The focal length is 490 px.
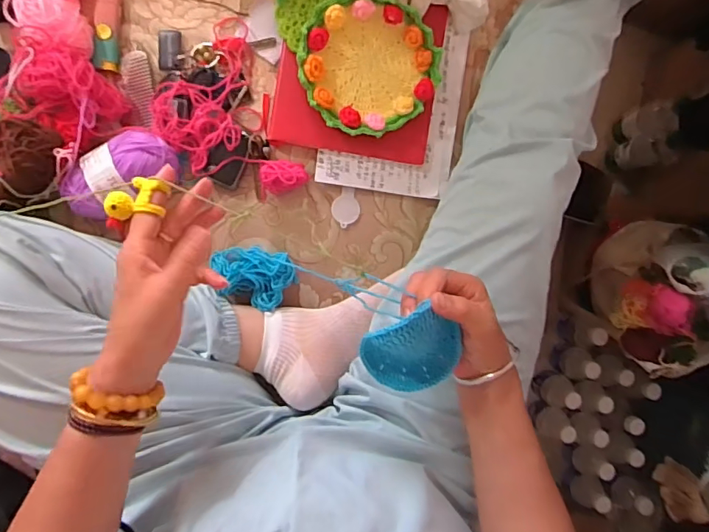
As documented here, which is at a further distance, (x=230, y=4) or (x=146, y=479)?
(x=230, y=4)

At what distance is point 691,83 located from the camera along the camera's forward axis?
0.99 m

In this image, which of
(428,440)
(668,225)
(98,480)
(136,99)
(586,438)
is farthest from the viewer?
(586,438)

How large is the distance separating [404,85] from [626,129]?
75.4 centimetres

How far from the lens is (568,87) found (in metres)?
0.52

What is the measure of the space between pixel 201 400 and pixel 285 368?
0.315 feet

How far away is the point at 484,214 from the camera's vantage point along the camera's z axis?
0.50 meters

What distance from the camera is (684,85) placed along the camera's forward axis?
40.08 inches

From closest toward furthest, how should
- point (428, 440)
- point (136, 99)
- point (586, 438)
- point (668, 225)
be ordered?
point (428, 440)
point (136, 99)
point (668, 225)
point (586, 438)

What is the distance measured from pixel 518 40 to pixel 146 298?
48.0 centimetres

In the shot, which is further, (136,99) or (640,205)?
(640,205)

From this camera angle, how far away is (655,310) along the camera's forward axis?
2.484ft

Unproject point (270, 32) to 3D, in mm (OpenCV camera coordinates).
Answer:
(-93, -260, 552)

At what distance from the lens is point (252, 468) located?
430 millimetres

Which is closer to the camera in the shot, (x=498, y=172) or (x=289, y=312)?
(x=498, y=172)

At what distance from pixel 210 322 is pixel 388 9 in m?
0.37

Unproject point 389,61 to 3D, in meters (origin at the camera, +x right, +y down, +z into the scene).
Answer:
(0.038, -0.226, 0.546)

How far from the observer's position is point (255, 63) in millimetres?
556

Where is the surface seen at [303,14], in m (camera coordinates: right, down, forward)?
(-0.055, -0.271, 0.533)

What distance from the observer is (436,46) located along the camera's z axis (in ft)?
1.78

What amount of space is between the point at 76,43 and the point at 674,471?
1.14 metres

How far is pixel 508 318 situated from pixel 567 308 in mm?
601

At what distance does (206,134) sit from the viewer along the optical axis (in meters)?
0.53
